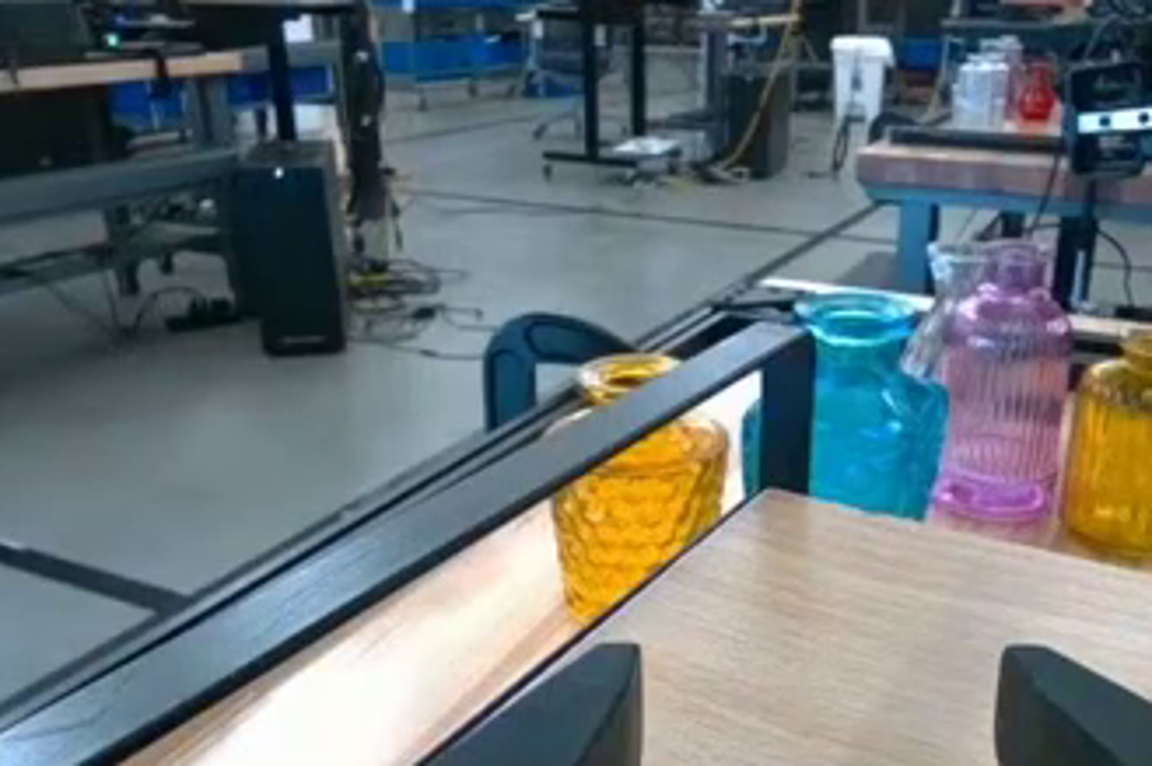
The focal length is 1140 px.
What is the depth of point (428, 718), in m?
0.397
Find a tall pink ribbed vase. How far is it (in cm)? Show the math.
Position in the image: (1010, 337)
Edge pixels: (944, 378), (1067, 384)
Size in the image = √((1067 − 944)² + (384 − 378)²) = 123 px
Actual size ≈ 5.9 cm
Distance from the camera = focal length × actual size ÷ size in the image = 1140 × 5.9 ÷ 123 = 54.7 cm
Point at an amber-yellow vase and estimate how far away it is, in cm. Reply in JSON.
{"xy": [1139, 438], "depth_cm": 50.5}
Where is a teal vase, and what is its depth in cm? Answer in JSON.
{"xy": [877, 407], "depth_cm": 41.7}
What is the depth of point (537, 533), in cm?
53.0
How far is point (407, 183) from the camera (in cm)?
593.5
